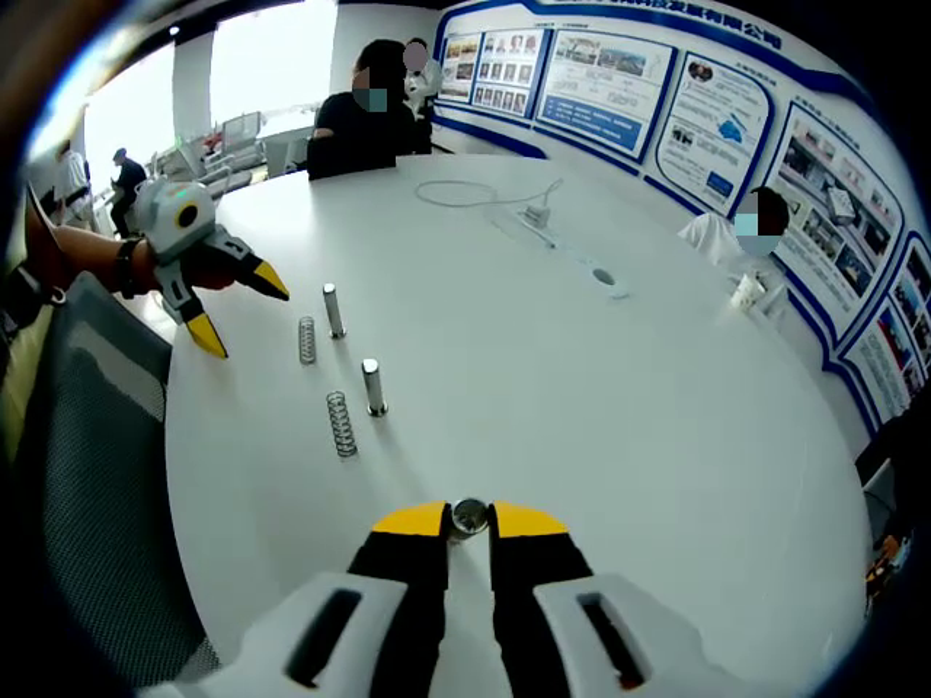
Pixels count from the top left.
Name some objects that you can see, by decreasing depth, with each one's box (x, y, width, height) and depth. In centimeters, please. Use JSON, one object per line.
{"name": "metal spring", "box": [298, 316, 18, 49], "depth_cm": 27.6}
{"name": "metal spring", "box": [326, 391, 32, 67], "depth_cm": 21.9}

